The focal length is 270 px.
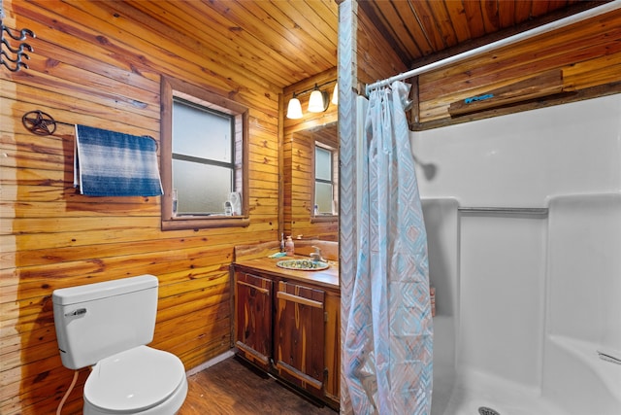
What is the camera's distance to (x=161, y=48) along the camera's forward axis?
6.09 feet

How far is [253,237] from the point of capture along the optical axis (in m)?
2.47

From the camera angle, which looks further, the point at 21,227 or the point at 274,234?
the point at 274,234

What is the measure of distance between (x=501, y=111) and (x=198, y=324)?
8.26 ft

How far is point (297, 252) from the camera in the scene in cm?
256

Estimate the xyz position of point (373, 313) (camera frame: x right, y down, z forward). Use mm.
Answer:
(302, 510, 1294)

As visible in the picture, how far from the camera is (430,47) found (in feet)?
5.94

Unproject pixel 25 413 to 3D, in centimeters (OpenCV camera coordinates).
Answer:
(-142, 103, 134)

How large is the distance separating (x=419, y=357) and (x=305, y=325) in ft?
2.39

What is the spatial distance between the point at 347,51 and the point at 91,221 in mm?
1721

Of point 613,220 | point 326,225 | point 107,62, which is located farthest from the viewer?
point 326,225

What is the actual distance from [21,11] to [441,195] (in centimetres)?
251

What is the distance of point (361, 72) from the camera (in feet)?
4.82

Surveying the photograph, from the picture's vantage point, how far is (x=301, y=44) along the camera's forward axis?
2.05 meters

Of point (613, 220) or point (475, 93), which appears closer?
point (613, 220)

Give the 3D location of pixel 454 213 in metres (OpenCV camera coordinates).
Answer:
(0.94, 0.04, 1.74)

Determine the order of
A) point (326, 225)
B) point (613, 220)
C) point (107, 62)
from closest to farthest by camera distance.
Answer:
point (613, 220) → point (107, 62) → point (326, 225)

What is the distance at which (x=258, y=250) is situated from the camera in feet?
8.05

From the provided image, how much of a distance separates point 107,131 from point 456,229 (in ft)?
7.25

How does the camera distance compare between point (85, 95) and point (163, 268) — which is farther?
point (163, 268)

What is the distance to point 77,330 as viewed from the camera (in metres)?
1.33

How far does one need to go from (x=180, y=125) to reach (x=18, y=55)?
101 centimetres

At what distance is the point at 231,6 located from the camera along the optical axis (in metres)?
1.70
